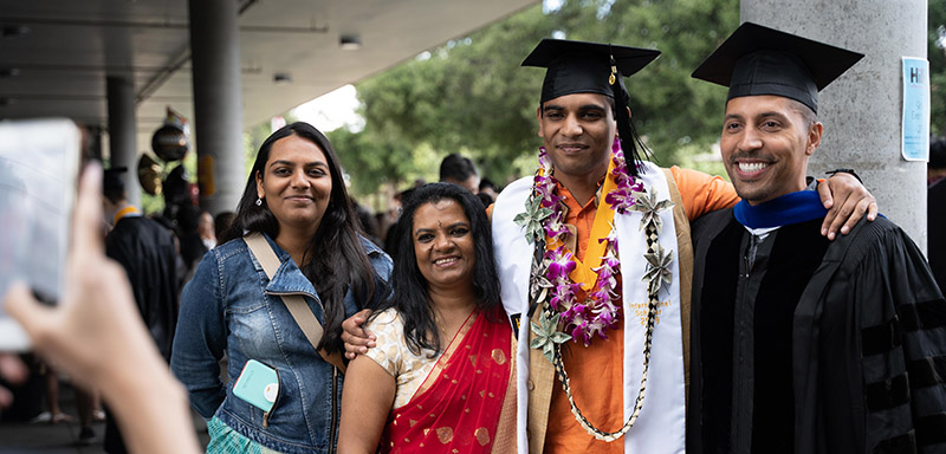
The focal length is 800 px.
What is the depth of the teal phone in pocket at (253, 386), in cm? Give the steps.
Endpoints: (237, 378), (277, 399)
True size: about 14.7 cm
Size in pixels = sqrt((277 - 237)^2 + (399 - 378)^2) = 45 px
Depth = focal length * true size / size in pixels = 800 * 14.7 / 45 = 261.3 cm
